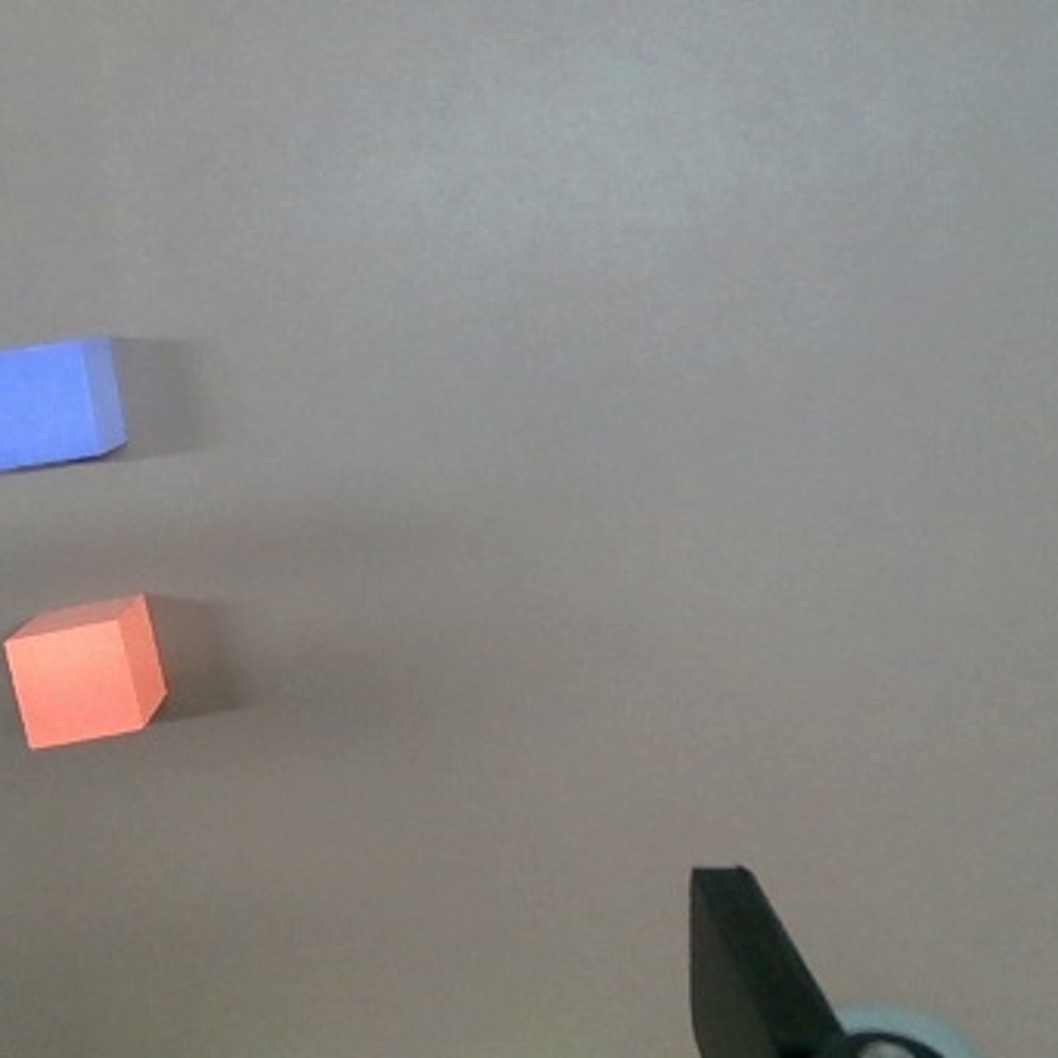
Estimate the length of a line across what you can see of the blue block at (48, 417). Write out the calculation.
Real span ≈ 6.1 cm
Endpoints: (37, 344), (56, 464)
Span in pixels = √((56 − 37)² + (464 − 344)²) = 121 px
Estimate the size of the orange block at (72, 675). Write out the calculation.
Real span ≈ 7.4 cm
Endpoints: (17, 688), (156, 657)
Span in pixels = √((156 − 17)² + (688 − 657)²) = 142 px
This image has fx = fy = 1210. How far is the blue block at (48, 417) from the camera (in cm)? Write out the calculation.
Depth = focal length × real span ÷ span in pixels = 1210 × 6.1 ÷ 121 = 61.0 cm
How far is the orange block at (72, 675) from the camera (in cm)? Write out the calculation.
Depth = focal length × real span ÷ span in pixels = 1210 × 7.4 ÷ 142 = 63.1 cm
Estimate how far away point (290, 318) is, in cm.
66.5
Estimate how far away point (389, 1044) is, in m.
0.72
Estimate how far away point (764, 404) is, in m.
0.67
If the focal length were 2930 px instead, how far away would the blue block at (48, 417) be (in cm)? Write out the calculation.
Depth = focal length × real span ÷ span in pixels = 2930 × 6.1 ÷ 121 = 147.7 cm
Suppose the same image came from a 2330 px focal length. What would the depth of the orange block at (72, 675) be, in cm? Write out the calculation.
Depth = focal length × real span ÷ span in pixels = 2330 × 7.4 ÷ 142 = 121.4 cm
